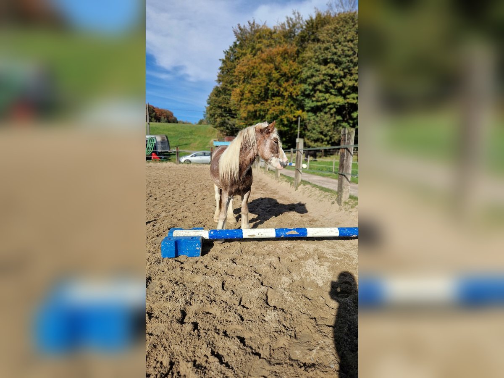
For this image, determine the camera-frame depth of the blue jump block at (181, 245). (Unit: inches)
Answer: Roughly 127.7in
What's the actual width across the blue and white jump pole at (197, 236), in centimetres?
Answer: Roughly 10.6cm
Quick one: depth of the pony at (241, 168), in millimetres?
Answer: Roughly 3664mm
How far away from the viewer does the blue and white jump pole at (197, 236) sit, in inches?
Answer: Roughly 129.6in
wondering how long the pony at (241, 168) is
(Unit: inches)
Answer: Roughly 58.2in
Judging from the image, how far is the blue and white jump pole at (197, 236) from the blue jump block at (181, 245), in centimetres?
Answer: Roughly 19.7cm
